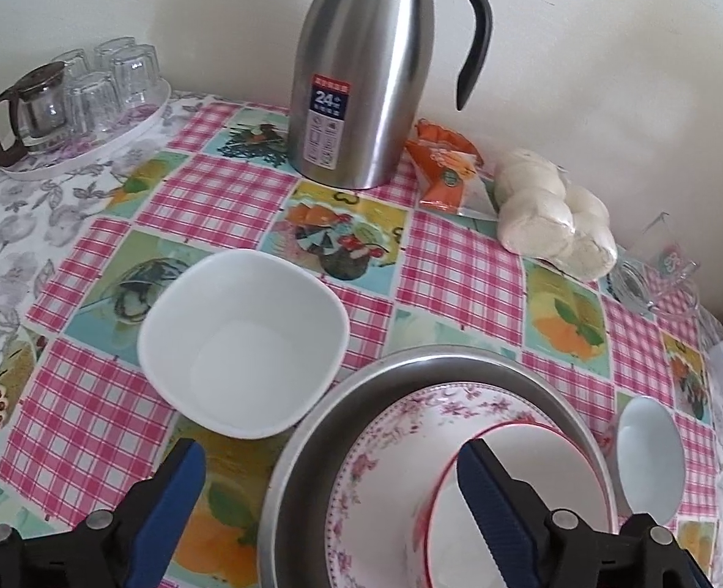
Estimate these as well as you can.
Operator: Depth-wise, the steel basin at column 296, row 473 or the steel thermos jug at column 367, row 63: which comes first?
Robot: steel basin
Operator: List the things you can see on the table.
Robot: There is a steel jug, an orange packet, some pale round items, white bowls, a metal basin holding dishes, a tray of glasses with a small dark-handled pot, and some clear glassware on the right.
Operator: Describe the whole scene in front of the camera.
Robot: A table against a pale wall is covered with a patchwork-patterned cloth of pink checks and fruit pictures. Dishes sit in a metal basin near the front, with a white bowl beside it, while a steel jug, an orange packet, pale round items and glassware stand toward the back. Two dark gripper fingers reach in from the bottom edge.
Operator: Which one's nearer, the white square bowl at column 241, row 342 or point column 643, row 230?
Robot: white square bowl at column 241, row 342
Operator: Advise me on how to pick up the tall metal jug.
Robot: Grip its black handle and keep it upright.
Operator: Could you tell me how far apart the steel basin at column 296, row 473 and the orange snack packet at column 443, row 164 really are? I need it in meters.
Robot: 0.325
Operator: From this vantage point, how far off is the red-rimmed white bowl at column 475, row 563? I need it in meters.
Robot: 0.175
